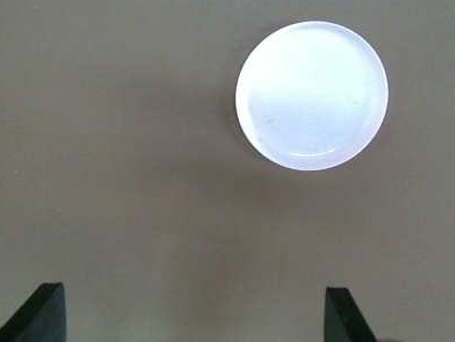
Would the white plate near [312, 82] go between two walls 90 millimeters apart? No.
